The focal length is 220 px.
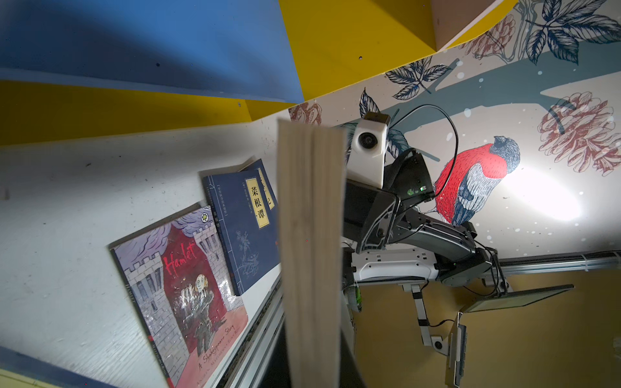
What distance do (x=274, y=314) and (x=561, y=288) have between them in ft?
2.475

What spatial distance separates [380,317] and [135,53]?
1200 millimetres

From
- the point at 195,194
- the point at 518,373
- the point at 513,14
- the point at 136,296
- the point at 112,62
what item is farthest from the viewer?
the point at 518,373

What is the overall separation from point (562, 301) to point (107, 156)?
4.415 feet

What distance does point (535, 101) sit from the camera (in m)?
0.603

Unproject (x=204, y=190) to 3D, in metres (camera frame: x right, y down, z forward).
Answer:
(-0.169, 0.002, 0.352)

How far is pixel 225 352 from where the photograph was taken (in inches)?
12.39

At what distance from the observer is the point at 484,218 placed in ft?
2.402

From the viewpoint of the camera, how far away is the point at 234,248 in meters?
0.360

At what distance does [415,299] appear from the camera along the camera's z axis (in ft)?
2.774

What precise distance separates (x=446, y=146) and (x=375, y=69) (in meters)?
0.438

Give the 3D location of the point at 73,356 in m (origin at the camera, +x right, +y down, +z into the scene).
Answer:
(-0.199, 0.132, 0.184)

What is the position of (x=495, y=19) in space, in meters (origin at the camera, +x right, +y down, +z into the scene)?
(0.293, -0.249, 0.342)

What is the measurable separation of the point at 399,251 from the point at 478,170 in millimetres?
405

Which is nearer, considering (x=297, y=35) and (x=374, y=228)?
(x=374, y=228)

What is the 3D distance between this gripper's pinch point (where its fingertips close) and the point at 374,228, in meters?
0.176

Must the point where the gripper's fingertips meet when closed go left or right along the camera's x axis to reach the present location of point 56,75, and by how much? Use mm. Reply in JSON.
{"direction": "left", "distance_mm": 114}

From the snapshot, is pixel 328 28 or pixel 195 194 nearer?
pixel 195 194

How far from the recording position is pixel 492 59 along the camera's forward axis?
60.9 centimetres

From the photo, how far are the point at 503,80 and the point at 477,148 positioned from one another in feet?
0.598

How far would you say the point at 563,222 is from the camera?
67.4cm

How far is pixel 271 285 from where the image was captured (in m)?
0.476

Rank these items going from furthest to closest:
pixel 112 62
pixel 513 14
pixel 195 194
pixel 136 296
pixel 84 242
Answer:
pixel 513 14 > pixel 195 194 > pixel 136 296 > pixel 84 242 > pixel 112 62

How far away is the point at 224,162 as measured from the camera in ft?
1.350

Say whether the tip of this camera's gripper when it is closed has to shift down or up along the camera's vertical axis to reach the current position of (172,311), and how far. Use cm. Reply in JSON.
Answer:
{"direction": "down", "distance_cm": 8.7}

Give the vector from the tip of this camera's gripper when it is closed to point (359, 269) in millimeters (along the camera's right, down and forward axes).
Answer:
(123, 133, 441)

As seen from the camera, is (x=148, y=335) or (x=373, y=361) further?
(x=373, y=361)
